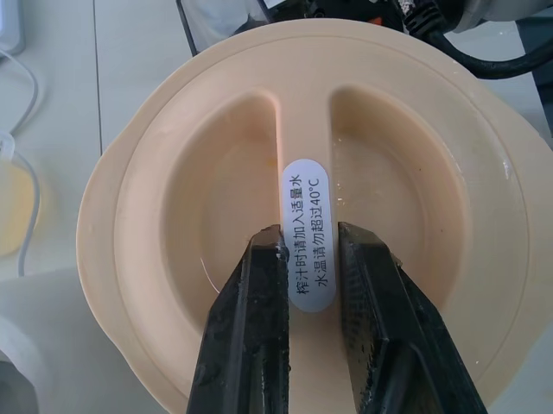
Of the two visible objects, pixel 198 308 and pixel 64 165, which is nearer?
pixel 198 308

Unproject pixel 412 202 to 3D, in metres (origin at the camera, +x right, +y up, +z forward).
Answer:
(0.047, 0.002, 0.116)

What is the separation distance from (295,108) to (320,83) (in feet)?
0.041

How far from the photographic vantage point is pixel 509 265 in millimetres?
95

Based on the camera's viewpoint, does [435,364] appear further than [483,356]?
No

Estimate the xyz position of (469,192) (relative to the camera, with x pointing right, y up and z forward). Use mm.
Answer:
(57, 5, 100)

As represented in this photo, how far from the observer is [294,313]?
0.089m

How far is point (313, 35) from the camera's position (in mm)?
115

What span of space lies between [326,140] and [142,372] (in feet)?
0.290

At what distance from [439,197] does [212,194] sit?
0.077 m

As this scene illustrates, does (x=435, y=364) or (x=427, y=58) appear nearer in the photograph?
(x=435, y=364)

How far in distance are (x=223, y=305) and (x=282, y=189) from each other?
0.039 meters

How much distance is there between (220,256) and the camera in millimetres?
122

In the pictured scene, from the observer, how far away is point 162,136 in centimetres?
11.4

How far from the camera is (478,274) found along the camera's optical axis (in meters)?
0.094

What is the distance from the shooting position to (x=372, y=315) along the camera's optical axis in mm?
63

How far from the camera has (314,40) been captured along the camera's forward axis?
4.51 inches
